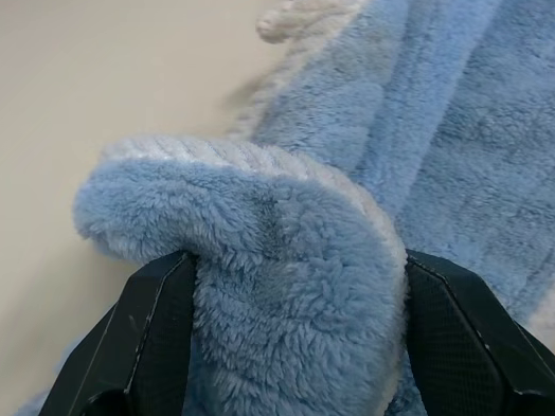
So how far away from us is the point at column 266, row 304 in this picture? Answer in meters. 0.084 m
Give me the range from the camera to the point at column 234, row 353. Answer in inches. 3.3 in
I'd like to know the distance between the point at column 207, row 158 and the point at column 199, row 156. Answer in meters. 0.002 m
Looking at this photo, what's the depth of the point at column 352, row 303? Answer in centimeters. 8.0 cm
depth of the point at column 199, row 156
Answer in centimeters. 9.4 cm
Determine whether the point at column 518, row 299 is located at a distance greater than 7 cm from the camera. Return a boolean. true
